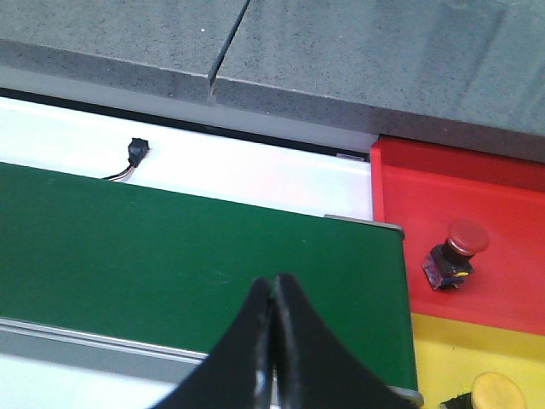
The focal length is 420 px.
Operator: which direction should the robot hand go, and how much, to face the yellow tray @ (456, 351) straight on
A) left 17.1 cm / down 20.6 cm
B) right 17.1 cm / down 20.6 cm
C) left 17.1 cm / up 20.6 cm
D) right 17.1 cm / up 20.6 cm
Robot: B)
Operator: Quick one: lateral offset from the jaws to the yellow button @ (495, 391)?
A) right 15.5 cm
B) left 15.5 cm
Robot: A)
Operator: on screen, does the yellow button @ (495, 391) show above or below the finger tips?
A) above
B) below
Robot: B)
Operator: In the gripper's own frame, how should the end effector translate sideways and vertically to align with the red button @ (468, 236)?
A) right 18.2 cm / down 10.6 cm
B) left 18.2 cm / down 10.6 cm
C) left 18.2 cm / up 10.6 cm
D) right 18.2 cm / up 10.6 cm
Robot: A)
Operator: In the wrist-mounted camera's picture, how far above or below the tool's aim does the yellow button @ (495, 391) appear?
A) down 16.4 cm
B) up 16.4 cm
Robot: A)
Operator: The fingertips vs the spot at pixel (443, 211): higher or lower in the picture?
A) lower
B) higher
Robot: A)
